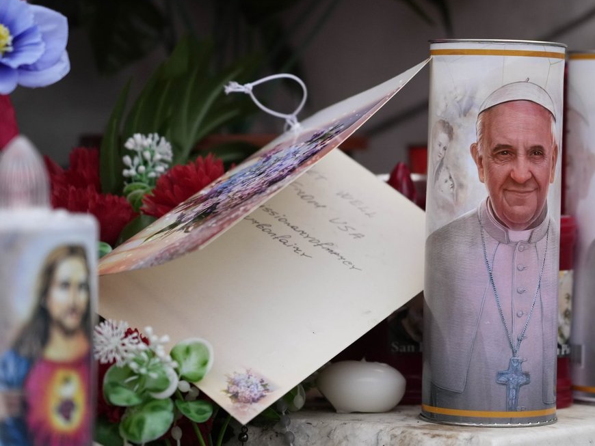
How far off is the cream colored paper at (x=251, y=180) from whoever took this picture?

66.7cm

How far off is the handwritten note at (x=285, y=279) from whoever took this picture?

67.8cm

How far off is point (x=46, y=67) from whoever took this picture?

64.0cm

How far off is the tall candle with pope francis image at (x=494, y=233) from whoever took this picture?

64.3cm

How far off is point (x=172, y=365) from whoever took this picture?

60.3cm

